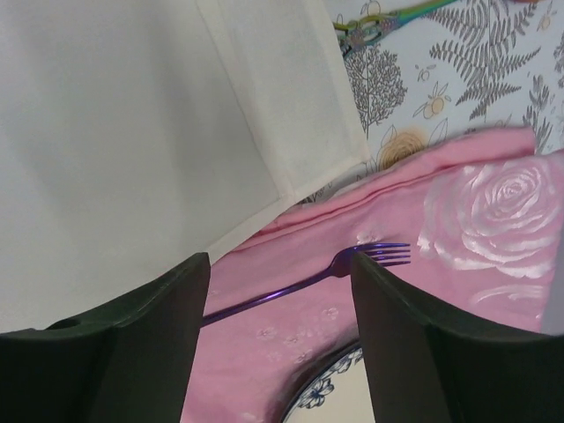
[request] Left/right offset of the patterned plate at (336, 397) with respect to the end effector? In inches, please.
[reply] Estimate: 2.0 inches to the right.
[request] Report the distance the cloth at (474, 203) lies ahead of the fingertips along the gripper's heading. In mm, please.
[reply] The cloth at (474, 203): 98 millimeters.
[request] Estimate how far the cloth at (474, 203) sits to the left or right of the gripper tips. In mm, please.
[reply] For the cloth at (474, 203): 150 millimeters to the right.
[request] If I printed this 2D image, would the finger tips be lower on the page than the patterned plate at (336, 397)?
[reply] No.
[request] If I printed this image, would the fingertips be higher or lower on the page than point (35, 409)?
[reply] The fingertips are higher in the image.
